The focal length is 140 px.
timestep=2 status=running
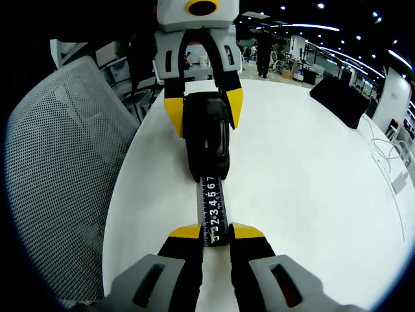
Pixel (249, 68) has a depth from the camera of 378.2 cm.
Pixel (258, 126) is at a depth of 23.5 cm.
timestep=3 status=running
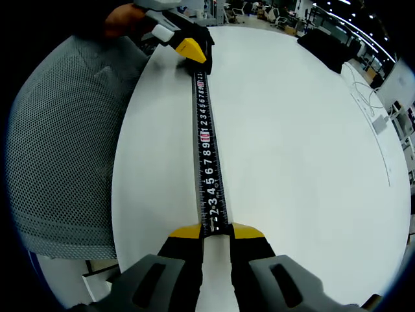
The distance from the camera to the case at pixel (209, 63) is 18.9 cm.
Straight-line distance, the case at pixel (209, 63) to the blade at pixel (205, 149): 15.6 cm.
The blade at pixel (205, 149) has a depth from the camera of 14.4 cm.
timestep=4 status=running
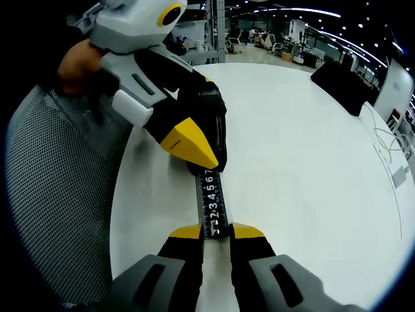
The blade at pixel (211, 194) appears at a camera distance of 12.9 cm.
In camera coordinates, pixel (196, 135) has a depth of 10.3 cm.
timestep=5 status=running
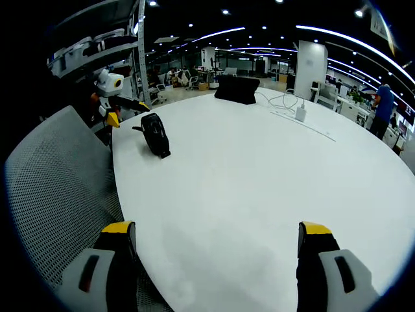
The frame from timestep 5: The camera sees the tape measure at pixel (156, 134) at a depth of 28.9 cm.
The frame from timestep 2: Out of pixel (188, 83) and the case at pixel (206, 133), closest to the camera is the case at pixel (206, 133).
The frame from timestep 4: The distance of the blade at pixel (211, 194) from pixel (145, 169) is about 9.8 cm.
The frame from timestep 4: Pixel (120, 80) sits 7.1 cm from the camera.
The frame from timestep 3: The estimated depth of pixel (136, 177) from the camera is 14.7 cm.
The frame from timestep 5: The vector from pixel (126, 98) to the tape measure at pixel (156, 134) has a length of 21.2 cm.
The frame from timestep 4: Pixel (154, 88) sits 9.1 cm from the camera.
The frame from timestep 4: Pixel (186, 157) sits 11.0 cm from the camera.
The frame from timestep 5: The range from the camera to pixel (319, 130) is 39.8 cm.
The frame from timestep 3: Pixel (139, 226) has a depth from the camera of 12.5 cm.
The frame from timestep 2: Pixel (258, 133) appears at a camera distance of 22.2 cm.
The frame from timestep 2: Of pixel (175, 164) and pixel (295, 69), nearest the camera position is pixel (175, 164).
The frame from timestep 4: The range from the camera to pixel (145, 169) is 16.6 cm.
